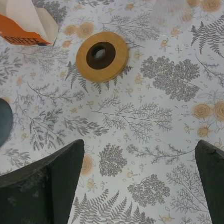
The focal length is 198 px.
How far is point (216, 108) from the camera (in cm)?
36.3
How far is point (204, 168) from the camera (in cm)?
13.0
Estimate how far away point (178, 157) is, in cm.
35.6
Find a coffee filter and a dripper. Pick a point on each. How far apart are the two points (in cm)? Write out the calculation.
Coffee filter: pixel (170, 12), depth ~ 43.3 cm
Dripper: pixel (102, 56), depth ~ 42.5 cm
Difference in the image plane ~ 17.9 cm
Depth difference = 43.3 - 42.5 = 0.8 cm
Distance = sqrt(difference in the image plane**2 + depth difference**2) = sqrt(17.9**2 + 0.8**2) = 17.9 cm
